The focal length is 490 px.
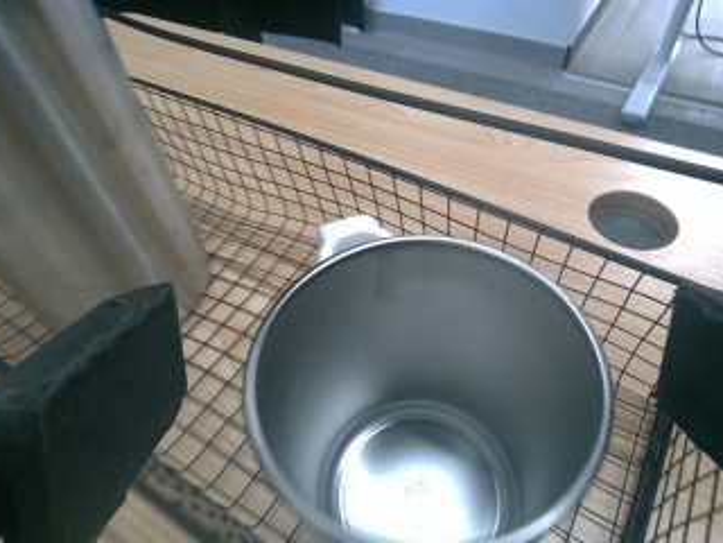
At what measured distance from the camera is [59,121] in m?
0.171

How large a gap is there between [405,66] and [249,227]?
61.13 inches

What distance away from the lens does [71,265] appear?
8.19 inches

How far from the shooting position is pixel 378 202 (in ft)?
1.015

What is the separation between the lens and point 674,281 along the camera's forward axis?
16.1 cm

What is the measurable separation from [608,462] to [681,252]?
0.442 feet

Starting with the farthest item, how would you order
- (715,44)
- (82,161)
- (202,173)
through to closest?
(715,44) → (202,173) → (82,161)

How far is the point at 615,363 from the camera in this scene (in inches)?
8.99

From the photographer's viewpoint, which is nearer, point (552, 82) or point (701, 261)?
point (701, 261)

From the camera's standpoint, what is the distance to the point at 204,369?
240 mm

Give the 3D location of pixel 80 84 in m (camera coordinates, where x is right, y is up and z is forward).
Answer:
(-0.097, 0.064, 0.171)

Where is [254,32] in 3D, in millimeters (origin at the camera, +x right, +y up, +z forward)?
(-324, 721, 1489)

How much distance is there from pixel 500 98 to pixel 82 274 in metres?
1.512

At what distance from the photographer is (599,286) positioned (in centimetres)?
25.5

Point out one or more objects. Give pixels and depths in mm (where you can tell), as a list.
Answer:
- tumbler (35,159): 173 mm
- short steel cup (430,374)

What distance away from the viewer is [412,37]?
5.922 feet

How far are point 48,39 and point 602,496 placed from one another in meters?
0.255

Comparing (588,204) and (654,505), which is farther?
(588,204)
